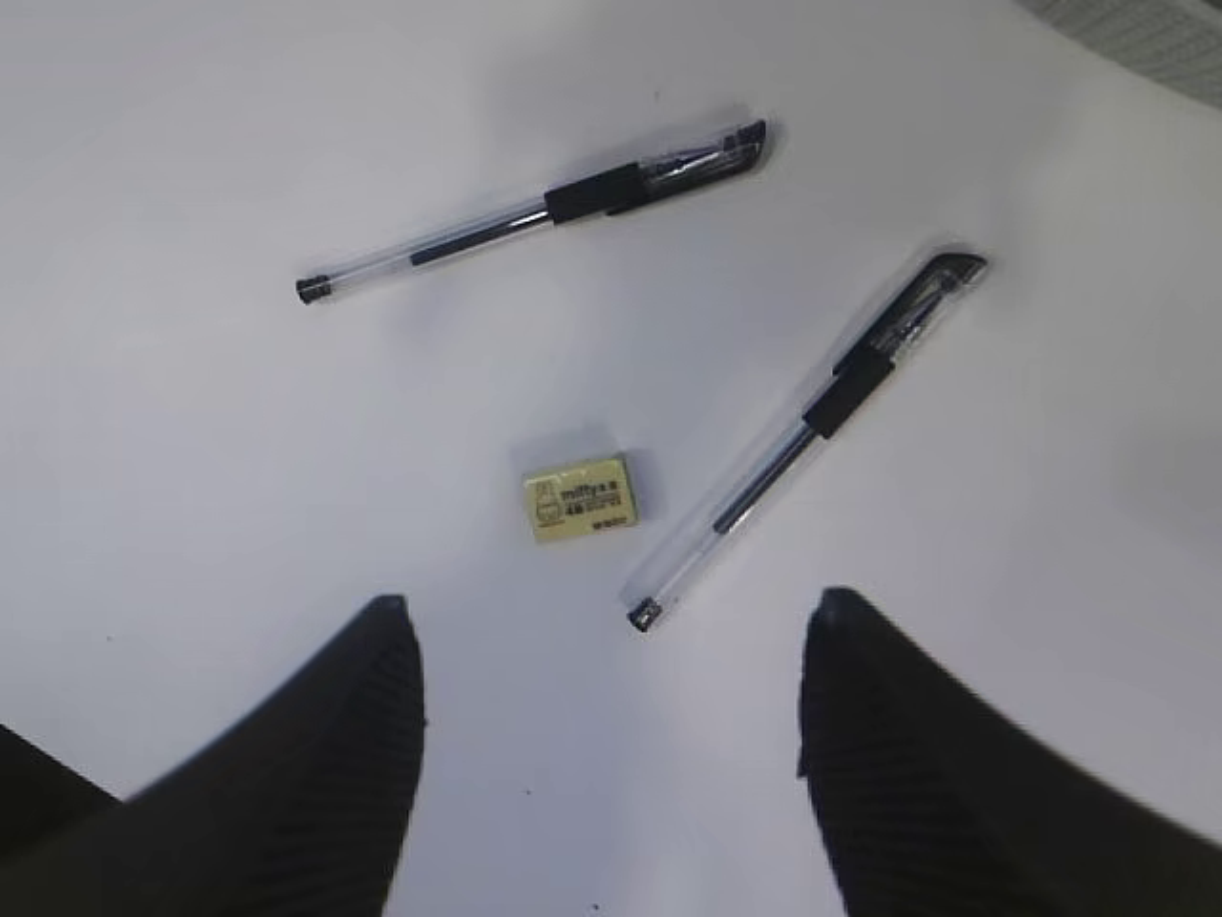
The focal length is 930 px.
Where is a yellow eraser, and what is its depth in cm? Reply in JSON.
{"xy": [583, 497], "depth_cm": 28.7}
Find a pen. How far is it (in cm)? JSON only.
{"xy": [948, 272], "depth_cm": 27.5}
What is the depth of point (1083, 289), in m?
0.276
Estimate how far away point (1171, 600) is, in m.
0.281
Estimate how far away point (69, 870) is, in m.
0.064
